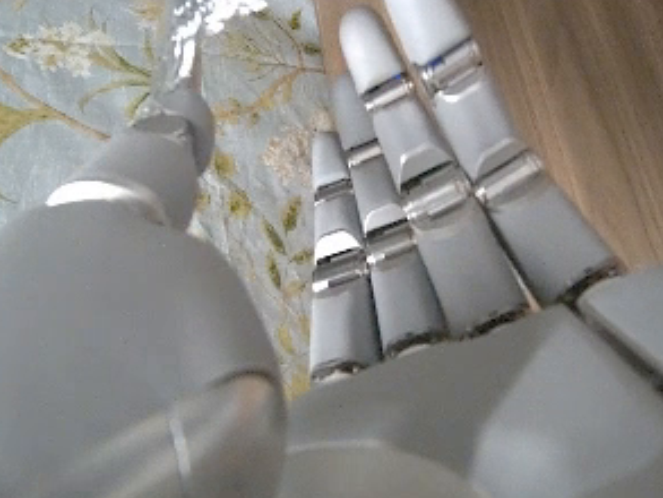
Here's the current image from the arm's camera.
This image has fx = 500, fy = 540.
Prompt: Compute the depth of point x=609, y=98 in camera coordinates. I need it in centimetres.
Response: Roughly 28.9 cm

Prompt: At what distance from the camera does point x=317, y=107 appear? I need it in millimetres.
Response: Roughly 680 mm

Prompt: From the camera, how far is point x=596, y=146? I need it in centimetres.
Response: Roughly 30.0 cm

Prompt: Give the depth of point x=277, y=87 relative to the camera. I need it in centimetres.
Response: Roughly 66.4 cm

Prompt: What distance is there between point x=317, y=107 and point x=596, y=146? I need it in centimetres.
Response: Roughly 43.7 cm

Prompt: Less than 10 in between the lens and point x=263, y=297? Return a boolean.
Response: False

